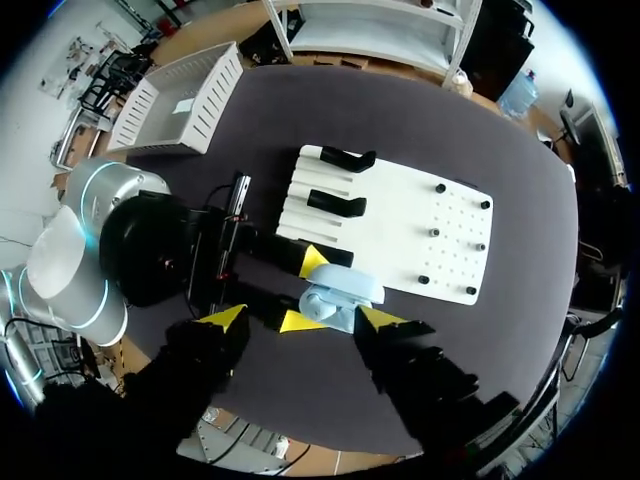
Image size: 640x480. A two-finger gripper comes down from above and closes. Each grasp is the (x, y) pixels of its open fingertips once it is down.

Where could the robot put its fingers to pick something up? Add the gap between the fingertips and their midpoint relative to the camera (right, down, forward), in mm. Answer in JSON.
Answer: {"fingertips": [[305, 200], [369, 211]], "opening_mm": 81, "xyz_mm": [36, -34, 256]}

